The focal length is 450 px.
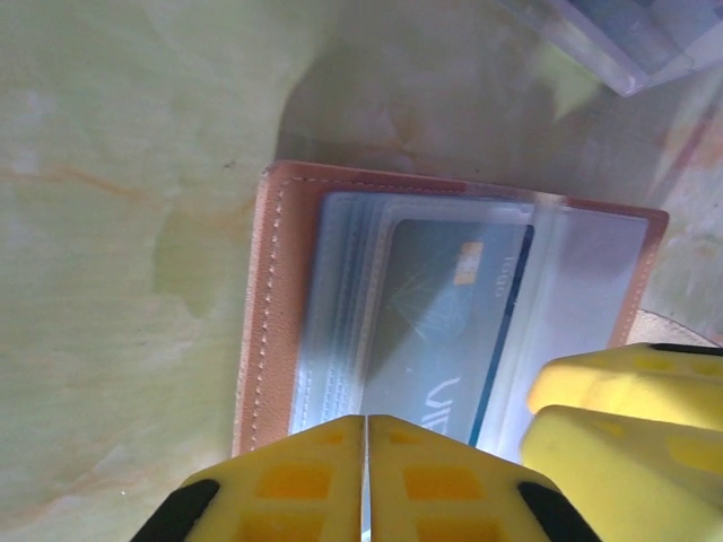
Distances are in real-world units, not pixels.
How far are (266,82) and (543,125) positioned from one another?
93mm

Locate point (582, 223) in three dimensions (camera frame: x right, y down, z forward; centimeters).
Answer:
(7.0, -1.5, 14.1)

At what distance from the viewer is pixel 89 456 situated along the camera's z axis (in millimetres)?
81

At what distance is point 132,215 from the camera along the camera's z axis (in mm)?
73

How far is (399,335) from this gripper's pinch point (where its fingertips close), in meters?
0.019

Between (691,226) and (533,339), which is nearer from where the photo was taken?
(533,339)

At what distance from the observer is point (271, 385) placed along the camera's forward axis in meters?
0.093

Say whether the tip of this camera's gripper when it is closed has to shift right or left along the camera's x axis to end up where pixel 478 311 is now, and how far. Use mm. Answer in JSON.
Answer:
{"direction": "right", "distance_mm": 30}

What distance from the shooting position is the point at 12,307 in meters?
0.067

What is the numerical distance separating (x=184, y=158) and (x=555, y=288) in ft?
0.386

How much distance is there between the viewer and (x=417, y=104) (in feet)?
0.337

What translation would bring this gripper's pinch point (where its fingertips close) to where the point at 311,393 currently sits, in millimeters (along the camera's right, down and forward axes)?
(-12, -3, 2)

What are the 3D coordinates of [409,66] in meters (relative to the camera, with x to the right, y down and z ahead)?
(0.011, -0.045, 0.098)

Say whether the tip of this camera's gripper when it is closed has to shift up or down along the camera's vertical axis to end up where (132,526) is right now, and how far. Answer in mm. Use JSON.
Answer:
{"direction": "down", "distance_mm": 23}

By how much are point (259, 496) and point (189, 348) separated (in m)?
0.035

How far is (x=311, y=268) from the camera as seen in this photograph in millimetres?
88

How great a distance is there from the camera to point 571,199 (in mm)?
137

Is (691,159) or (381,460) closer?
(381,460)

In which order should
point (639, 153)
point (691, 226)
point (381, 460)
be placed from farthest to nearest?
point (691, 226) → point (639, 153) → point (381, 460)

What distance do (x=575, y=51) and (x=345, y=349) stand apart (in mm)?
114

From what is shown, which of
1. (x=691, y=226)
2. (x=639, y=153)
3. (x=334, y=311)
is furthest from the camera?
(x=691, y=226)

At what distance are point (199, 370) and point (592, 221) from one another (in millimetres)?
126

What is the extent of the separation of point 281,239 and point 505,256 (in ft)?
0.210

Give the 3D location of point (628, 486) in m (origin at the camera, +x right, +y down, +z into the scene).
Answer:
(0.047, 0.038, 0.077)

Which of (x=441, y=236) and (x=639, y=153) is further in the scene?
(x=639, y=153)

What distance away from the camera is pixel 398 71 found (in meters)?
0.097

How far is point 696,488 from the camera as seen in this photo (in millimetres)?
70
